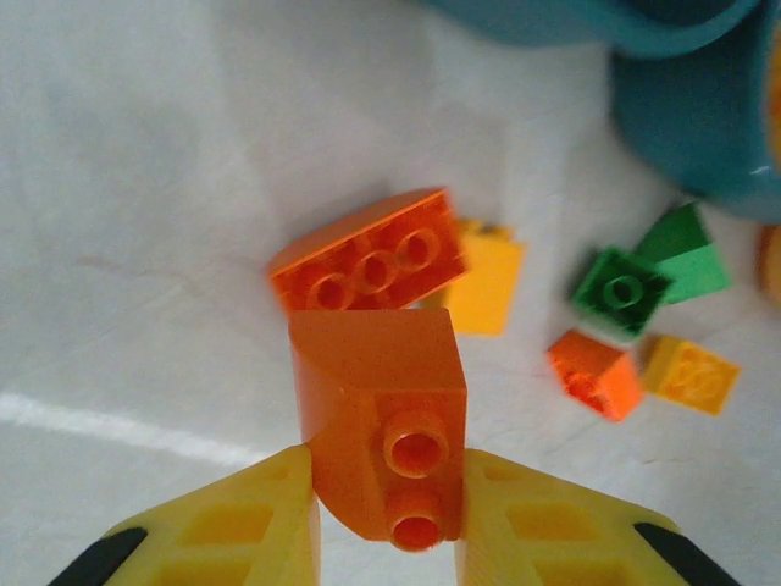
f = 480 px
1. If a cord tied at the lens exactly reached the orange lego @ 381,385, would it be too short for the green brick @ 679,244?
Yes.
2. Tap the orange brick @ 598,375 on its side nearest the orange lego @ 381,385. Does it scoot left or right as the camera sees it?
Right.
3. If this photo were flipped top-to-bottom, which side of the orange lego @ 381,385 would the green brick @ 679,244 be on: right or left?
Right.
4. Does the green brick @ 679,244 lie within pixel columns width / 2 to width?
Yes.
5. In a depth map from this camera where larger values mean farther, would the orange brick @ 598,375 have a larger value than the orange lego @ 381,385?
Yes.
